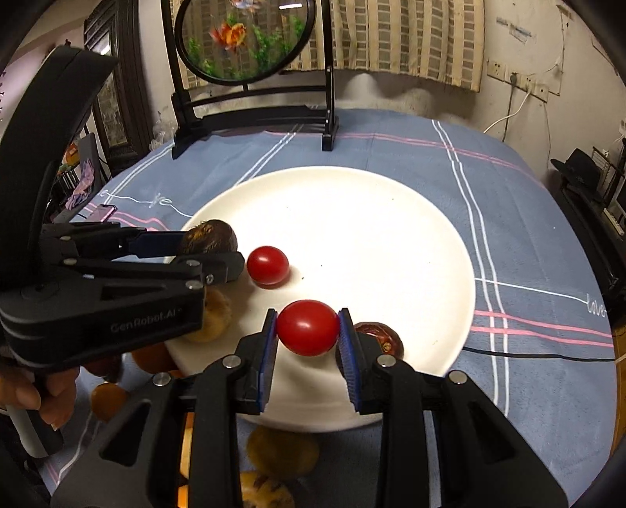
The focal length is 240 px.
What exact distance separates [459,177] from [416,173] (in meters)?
0.07

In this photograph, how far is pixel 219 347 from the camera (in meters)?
0.15

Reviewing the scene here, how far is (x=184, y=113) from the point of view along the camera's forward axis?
0.43 m

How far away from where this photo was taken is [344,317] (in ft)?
0.36

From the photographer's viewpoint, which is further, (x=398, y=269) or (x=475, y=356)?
(x=398, y=269)

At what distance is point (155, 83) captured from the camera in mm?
983

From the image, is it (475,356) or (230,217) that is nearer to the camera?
(475,356)

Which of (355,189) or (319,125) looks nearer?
(355,189)

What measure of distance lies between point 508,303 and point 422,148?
292 mm

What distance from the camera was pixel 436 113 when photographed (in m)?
0.80

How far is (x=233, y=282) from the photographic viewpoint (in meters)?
0.20

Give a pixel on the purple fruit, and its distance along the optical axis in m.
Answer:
(207, 241), 0.148 m

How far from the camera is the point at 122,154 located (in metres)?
1.20

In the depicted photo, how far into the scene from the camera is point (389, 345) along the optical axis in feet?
0.42

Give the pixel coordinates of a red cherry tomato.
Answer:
[308, 327]

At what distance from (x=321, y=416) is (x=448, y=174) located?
0.33 metres

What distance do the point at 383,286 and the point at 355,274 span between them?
0.03 metres

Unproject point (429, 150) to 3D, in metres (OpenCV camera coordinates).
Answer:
(0.201, -0.176, 0.339)

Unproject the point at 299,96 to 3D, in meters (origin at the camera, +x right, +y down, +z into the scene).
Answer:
(-0.046, -0.731, 0.934)

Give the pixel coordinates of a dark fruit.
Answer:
(382, 338)

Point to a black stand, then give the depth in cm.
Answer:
(261, 118), 42.7 cm
